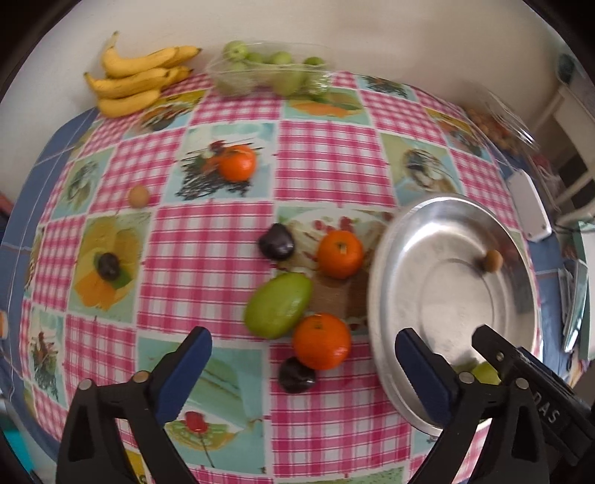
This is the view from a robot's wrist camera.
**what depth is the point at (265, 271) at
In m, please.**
It's about 0.185 metres away.

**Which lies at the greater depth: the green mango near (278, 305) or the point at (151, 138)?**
The point at (151, 138), I'd say.

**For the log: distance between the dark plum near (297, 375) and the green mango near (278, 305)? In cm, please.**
I get 5.2 centimetres.

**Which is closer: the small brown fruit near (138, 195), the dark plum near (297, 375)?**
The dark plum is closer.

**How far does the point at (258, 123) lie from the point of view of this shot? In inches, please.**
Roughly 9.4 inches.

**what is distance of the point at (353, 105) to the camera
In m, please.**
That's 0.269 metres.

